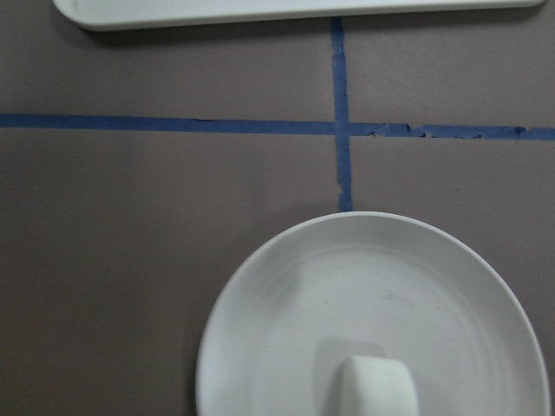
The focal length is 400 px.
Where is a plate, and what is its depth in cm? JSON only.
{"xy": [361, 283], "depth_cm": 26.2}
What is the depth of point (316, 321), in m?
0.256
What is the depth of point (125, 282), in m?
0.260
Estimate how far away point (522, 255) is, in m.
0.275
